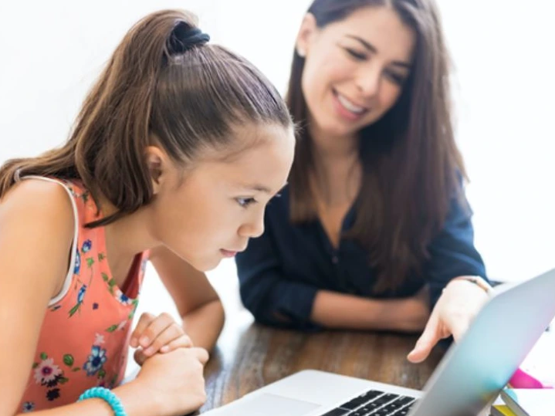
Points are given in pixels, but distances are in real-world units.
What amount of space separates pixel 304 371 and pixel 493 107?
1338 millimetres

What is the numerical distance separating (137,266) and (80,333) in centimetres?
16

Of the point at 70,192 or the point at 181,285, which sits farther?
the point at 181,285

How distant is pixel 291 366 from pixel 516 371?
0.32 m

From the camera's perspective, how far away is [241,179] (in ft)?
3.19

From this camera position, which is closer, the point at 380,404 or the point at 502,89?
the point at 380,404

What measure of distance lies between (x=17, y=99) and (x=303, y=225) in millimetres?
1294

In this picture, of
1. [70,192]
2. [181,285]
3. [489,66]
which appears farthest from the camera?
[489,66]

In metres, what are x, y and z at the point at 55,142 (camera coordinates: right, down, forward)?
(-0.65, -0.19, 2.42)

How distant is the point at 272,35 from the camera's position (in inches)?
87.6

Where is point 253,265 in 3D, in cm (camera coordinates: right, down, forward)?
(-4, 10, 143)

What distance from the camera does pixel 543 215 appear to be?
2.25 m

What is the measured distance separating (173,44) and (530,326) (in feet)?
1.70

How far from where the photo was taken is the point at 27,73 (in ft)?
7.87

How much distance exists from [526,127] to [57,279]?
1.62 meters

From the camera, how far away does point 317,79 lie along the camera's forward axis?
1443mm

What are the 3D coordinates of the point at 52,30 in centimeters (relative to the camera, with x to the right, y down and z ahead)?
(-64, -51, 237)

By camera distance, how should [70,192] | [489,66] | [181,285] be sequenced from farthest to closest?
[489,66] > [181,285] > [70,192]

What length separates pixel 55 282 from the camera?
887 mm

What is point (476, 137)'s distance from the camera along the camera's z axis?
7.32 ft

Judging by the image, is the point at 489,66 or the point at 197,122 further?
the point at 489,66

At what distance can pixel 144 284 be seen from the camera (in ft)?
7.63

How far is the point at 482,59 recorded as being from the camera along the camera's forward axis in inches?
86.5
